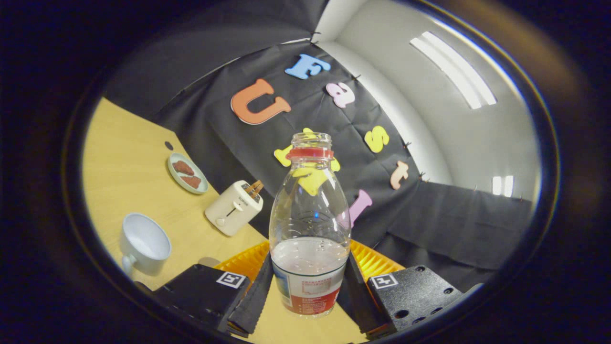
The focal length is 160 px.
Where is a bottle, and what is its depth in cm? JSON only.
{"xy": [310, 230], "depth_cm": 9.4}
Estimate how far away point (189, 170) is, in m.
0.492
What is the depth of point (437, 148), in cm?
160.1
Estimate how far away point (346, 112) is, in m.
0.994
